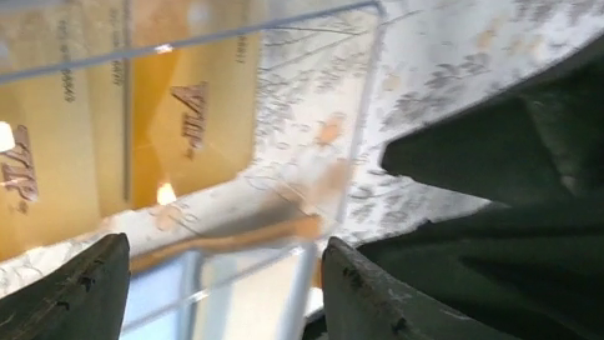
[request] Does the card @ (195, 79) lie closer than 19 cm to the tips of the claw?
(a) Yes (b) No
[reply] a
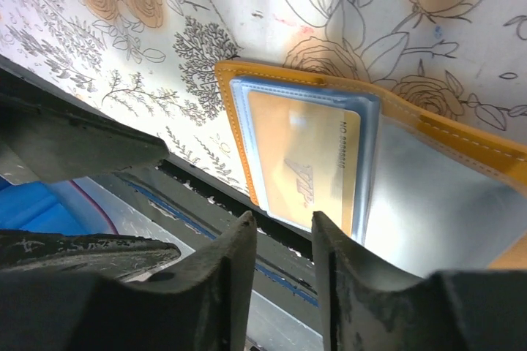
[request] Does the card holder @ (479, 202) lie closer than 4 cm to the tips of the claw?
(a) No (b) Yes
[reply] a
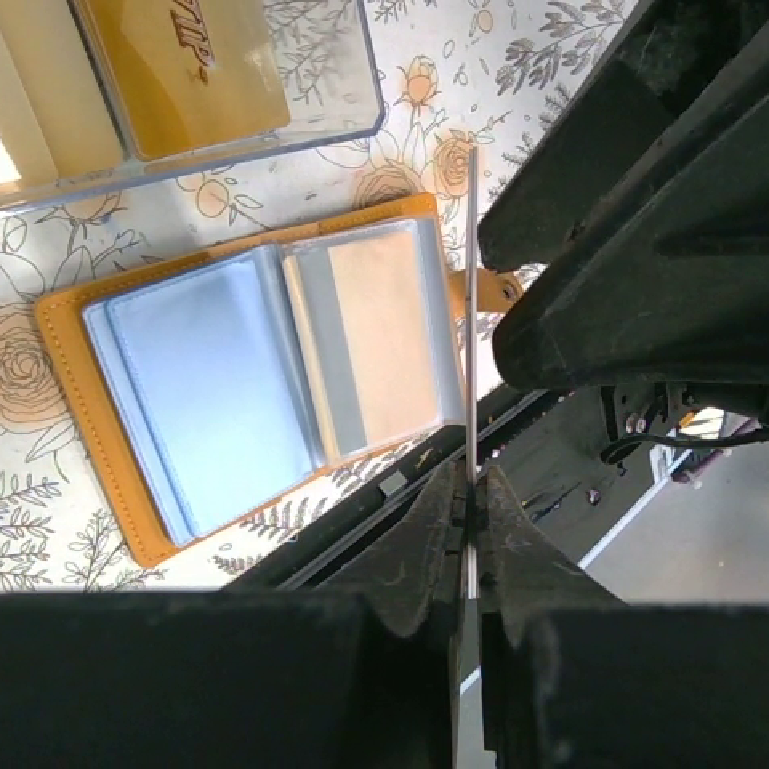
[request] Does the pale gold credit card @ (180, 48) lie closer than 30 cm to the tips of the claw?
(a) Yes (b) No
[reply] a
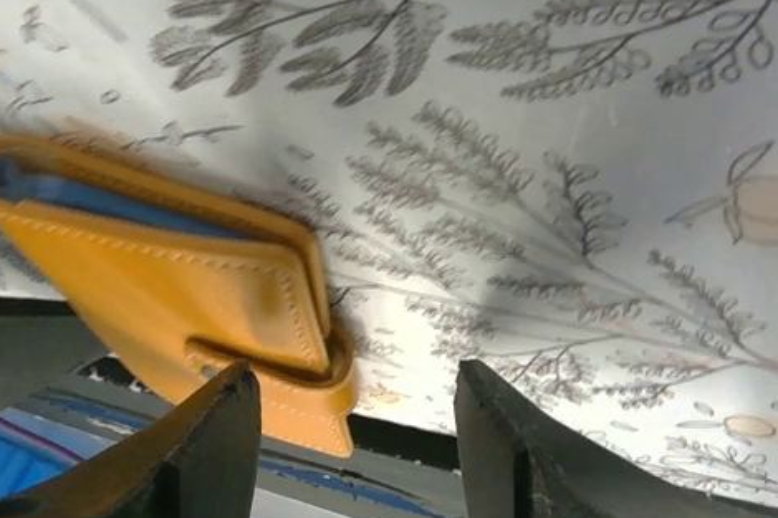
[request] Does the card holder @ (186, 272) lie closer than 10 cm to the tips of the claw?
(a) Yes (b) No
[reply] a
